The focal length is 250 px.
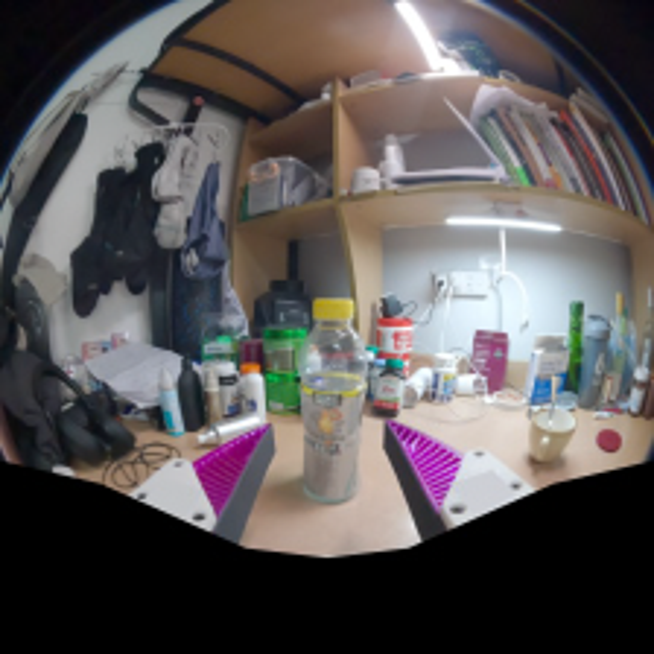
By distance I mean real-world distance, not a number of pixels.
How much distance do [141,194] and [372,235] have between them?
0.64 m

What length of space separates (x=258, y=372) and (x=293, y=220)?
438 mm

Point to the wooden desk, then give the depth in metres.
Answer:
[328,521], 0.215 metres

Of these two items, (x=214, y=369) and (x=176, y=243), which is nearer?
(x=214, y=369)

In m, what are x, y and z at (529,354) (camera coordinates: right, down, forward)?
(0.666, 0.097, 0.640)

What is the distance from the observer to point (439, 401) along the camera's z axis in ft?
1.79

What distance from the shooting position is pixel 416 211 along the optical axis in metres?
0.56

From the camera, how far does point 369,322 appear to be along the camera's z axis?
0.70 metres

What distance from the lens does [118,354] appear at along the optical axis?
456 millimetres

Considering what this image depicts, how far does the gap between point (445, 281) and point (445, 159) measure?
0.42 metres

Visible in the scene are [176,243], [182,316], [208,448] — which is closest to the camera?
[208,448]

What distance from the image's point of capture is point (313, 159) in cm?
88.7

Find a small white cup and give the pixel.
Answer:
(553, 433)

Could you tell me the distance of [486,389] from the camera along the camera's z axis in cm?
54.5

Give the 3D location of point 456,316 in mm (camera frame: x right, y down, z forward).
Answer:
(424, -29, 769)

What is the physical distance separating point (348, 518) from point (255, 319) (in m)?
0.65

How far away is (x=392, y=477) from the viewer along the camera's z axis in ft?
0.96

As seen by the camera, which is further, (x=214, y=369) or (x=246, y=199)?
(x=246, y=199)

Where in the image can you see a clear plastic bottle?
(334, 404)

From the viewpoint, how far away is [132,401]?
32.9 centimetres
